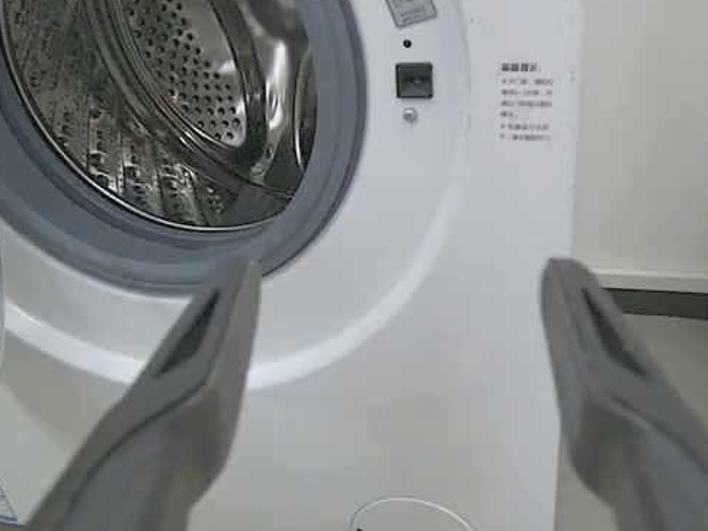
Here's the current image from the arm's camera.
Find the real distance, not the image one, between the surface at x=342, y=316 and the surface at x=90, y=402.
I get 0.243m.
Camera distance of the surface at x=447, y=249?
Approximately 0.461m.
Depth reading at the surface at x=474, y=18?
The camera is 0.384m from the surface at x=474, y=18.
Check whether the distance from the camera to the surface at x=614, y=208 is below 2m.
Yes.
